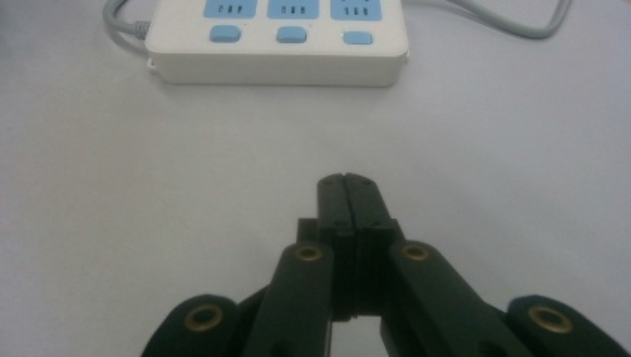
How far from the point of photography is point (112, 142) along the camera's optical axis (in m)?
0.201

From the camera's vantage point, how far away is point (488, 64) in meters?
0.238

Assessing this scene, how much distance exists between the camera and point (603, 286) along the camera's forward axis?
167mm

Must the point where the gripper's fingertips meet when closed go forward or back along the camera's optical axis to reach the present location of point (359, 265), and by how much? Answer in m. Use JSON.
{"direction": "back", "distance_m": 0.032}

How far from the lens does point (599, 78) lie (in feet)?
0.765

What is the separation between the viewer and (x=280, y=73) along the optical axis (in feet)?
0.696

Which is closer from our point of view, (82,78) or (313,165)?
(313,165)

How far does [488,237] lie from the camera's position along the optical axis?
178 mm

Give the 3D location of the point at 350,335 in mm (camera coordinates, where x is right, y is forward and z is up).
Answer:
(17, 155, -75)

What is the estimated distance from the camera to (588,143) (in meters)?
0.207

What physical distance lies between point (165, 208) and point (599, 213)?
9.75 inches

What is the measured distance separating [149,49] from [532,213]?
0.814 ft

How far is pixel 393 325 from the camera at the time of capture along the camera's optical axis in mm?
72

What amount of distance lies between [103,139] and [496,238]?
24.1 cm

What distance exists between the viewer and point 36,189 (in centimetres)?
18.5

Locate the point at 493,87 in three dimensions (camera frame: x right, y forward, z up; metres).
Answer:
(0.126, 0.228, 0.065)

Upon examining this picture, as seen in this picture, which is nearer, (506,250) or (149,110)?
(506,250)

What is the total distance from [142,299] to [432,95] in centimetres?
21.3

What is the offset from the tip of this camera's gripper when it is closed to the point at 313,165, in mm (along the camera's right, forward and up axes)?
(-10, 83, 14)

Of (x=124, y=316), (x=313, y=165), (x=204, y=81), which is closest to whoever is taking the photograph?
(x=124, y=316)

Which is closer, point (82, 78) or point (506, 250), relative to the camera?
point (506, 250)

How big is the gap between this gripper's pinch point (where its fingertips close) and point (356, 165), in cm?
8.7

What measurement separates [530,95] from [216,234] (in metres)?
0.228

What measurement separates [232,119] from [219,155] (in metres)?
0.027

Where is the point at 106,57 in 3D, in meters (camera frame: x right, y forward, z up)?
(-0.152, 0.233, 0.088)

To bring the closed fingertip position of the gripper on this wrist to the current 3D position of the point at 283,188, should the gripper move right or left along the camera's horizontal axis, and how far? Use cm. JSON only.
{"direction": "left", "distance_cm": 2.7}

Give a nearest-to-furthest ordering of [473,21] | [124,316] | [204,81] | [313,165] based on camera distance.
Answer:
[124,316]
[313,165]
[204,81]
[473,21]
